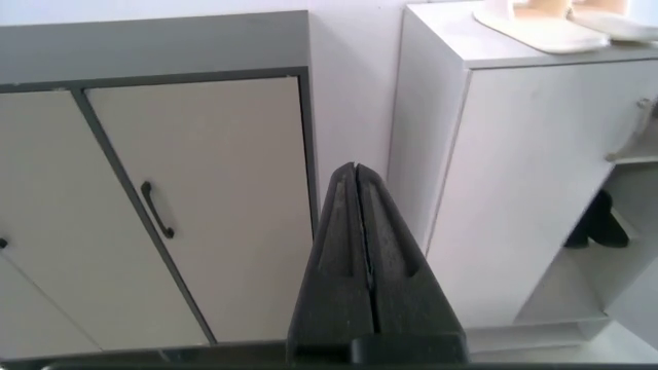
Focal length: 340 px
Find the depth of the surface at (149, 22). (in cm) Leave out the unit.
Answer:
54.0
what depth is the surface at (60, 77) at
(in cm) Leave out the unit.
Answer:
36.0
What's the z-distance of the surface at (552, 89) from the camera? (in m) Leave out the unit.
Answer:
0.398
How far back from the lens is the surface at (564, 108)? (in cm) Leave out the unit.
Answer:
41.8
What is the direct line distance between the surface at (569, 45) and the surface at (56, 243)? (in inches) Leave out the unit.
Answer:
28.6
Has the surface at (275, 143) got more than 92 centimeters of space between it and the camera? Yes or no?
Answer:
no
